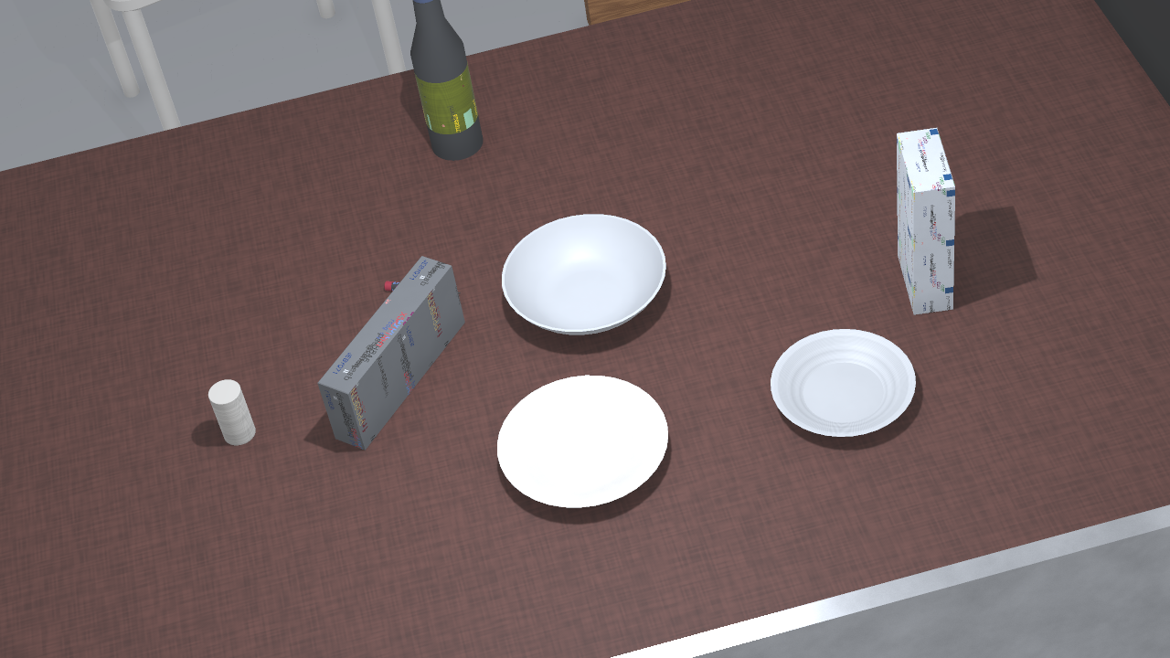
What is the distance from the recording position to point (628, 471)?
6.427ft

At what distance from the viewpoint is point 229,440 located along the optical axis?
6.718 ft

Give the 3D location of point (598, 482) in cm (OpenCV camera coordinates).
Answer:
(1.3, 14.8, 195.8)

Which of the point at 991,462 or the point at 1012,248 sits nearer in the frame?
the point at 991,462

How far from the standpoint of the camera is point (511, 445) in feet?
6.519

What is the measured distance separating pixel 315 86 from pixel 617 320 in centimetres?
158.0

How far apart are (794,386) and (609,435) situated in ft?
0.626

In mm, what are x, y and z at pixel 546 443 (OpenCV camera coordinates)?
(-38, 113, 1999)

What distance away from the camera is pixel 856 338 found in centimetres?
202.9

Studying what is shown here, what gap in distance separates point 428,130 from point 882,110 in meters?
0.516

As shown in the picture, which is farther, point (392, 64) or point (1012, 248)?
point (392, 64)

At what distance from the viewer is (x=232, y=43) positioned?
364.9cm

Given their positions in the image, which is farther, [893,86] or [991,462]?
[893,86]

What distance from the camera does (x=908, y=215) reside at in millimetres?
2000

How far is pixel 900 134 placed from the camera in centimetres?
199.8

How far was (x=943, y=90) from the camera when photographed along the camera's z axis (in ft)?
7.532

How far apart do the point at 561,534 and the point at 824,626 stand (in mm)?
382

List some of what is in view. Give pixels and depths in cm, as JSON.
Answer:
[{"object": "cylinder", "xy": [231, 412], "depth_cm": 201.7}, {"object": "bowl", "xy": [583, 273], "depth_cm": 215.6}]
